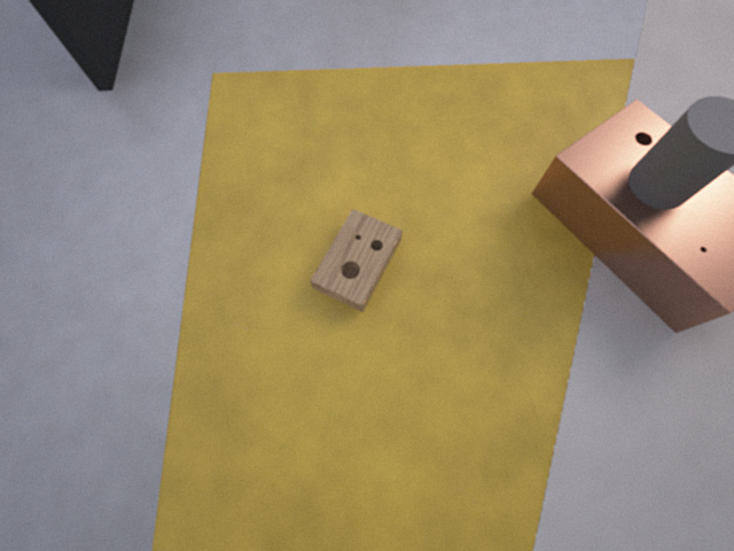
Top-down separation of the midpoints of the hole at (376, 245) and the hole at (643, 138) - 20 cm
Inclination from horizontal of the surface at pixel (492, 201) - 0 degrees
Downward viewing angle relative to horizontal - 68 degrees
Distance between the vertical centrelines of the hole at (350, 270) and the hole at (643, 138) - 22 cm
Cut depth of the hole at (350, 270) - 1 cm
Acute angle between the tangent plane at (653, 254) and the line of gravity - 0 degrees
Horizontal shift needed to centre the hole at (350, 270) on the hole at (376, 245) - 3 cm
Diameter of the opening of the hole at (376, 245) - 1 cm
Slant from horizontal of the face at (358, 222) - 0 degrees
